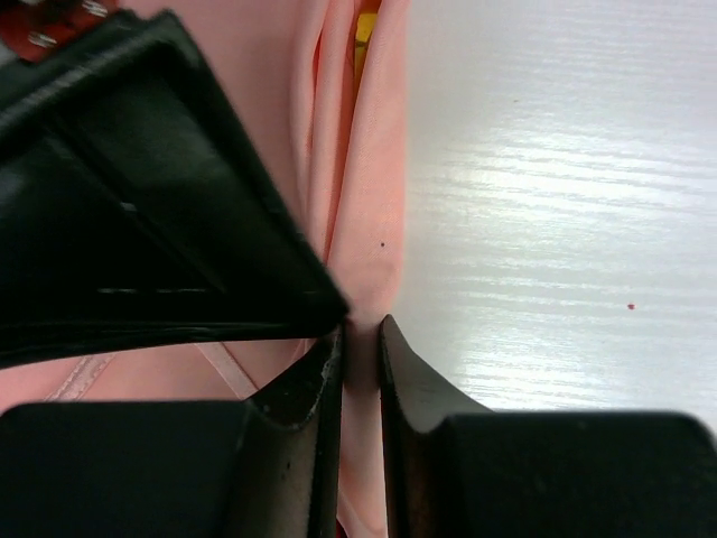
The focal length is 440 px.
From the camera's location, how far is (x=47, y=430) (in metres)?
0.033

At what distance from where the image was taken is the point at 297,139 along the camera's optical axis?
13.5 cm

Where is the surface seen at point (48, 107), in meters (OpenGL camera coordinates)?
(-0.047, 0.024, -0.064)

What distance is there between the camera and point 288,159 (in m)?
0.150

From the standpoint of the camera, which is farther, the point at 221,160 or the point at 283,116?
the point at 283,116

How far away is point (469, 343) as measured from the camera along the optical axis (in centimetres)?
15.1

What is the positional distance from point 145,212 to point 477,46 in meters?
0.117

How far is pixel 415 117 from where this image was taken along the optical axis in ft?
0.478

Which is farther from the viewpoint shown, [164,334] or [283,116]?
[283,116]

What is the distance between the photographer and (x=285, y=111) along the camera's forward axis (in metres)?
0.149

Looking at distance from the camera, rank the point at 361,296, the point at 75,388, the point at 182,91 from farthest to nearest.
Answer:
the point at 75,388 > the point at 361,296 > the point at 182,91

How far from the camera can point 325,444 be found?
7.6cm

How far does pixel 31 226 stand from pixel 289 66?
10.1 cm

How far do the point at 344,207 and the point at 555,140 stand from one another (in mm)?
73

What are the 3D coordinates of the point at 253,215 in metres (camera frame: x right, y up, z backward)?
(-0.024, 0.012, -0.093)

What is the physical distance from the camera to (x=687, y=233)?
14.3 cm

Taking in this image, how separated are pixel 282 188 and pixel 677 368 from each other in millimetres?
147

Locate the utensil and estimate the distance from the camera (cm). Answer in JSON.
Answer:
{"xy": [364, 50], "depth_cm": 13.5}
